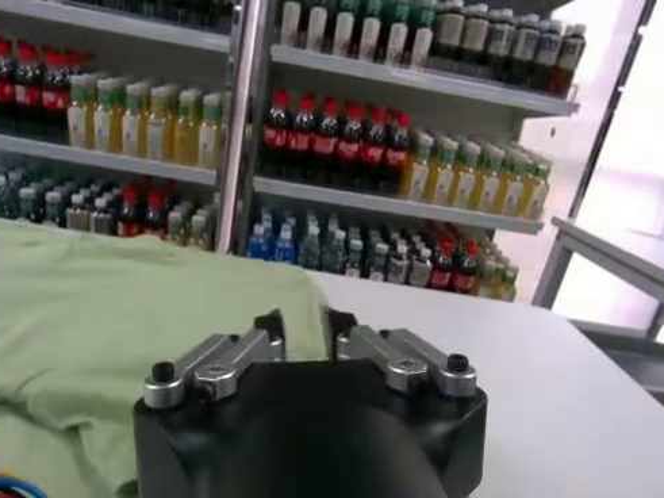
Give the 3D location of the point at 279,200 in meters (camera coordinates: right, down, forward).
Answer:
(-0.181, -0.163, 1.523)

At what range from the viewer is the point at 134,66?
4.766 feet

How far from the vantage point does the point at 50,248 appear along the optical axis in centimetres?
44.1

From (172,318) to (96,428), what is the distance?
0.425 ft

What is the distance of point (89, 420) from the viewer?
10.01 inches

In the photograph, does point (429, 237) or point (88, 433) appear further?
point (429, 237)

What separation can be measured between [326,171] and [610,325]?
1767 millimetres

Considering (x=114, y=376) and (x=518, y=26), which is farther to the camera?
(x=518, y=26)

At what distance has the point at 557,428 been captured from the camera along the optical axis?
34.0 centimetres

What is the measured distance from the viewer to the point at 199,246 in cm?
133.8

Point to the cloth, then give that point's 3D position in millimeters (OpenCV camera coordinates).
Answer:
(50,318), at (-218, 54, 335)

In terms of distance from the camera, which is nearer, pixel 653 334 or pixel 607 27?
pixel 607 27

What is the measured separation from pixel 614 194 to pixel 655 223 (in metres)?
0.263

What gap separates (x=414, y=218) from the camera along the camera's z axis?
1.579 metres

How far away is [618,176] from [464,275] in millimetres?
1094

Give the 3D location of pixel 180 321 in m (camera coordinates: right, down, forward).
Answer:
(-0.127, 0.061, 0.370)

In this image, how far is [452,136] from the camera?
1.467 m

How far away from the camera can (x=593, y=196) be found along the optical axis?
2.020 meters
